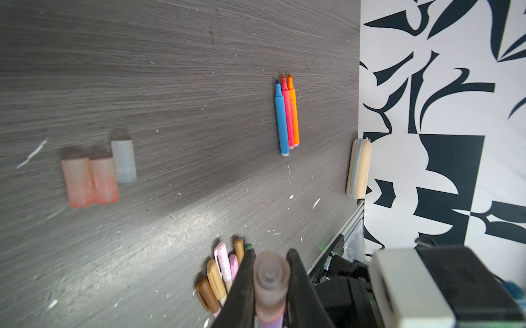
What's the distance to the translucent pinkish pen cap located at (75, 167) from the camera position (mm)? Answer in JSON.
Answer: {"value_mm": 144}
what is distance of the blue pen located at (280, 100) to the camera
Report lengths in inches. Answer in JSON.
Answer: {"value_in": 12.1}
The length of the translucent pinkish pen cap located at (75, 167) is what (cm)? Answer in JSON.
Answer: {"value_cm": 3.7}
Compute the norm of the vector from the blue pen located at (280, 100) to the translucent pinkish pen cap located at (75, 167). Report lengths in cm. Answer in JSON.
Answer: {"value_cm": 25.6}
